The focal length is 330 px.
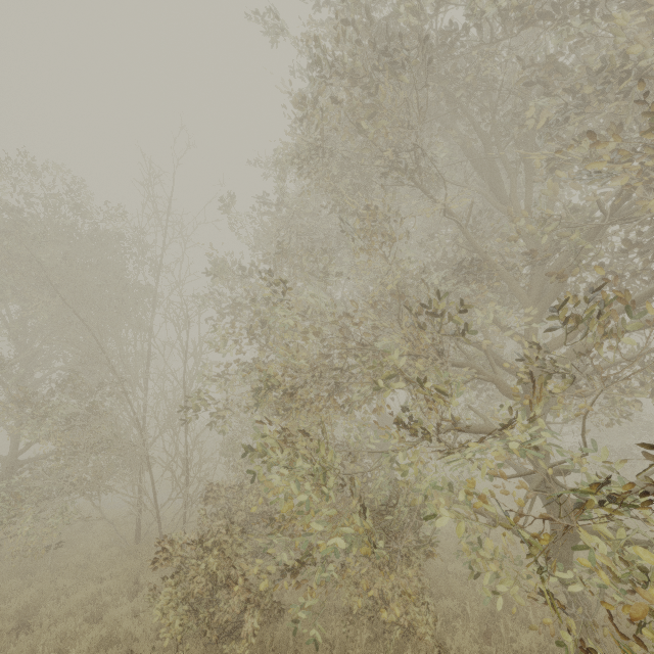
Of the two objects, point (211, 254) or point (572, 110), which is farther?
point (211, 254)

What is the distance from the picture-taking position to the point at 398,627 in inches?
228

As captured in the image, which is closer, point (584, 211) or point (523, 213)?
point (523, 213)

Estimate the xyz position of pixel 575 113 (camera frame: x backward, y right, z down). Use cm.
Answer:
(-504, 383, -328)

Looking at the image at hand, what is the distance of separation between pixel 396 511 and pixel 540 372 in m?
3.77

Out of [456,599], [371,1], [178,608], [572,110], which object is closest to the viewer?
[572,110]

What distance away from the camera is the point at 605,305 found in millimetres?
3258

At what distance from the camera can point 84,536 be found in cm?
1113

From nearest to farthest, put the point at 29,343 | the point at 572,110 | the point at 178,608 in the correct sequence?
1. the point at 572,110
2. the point at 178,608
3. the point at 29,343

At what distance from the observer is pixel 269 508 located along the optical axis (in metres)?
8.89

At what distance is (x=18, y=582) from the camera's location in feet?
26.1

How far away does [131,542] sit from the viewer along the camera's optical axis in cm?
1006

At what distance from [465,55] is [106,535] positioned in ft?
53.4

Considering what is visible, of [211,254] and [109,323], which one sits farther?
[109,323]

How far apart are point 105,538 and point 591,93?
16.6 meters

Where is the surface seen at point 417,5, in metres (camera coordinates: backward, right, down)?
(-5.21, 1.44, -5.12)

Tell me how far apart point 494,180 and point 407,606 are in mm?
9155

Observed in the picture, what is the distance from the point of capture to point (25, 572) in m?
9.07

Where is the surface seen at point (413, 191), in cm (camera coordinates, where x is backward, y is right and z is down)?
(-983, 260, -407)

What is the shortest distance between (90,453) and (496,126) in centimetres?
1373

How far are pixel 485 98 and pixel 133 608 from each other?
44.9 feet

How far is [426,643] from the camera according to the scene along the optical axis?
5828mm

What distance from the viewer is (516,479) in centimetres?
1770
